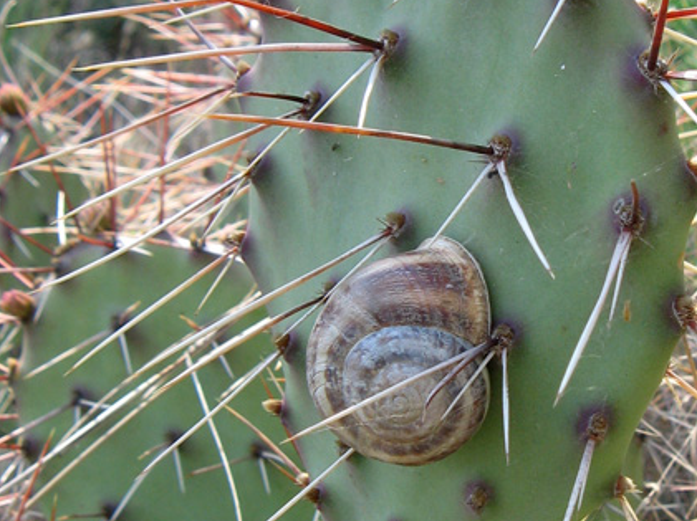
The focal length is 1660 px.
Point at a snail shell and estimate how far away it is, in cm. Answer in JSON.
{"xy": [401, 353], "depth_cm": 23.5}
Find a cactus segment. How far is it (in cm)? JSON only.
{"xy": [479, 189], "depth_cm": 24.8}
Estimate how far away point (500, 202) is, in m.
0.246
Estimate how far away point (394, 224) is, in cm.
25.1
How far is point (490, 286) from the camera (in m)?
0.246
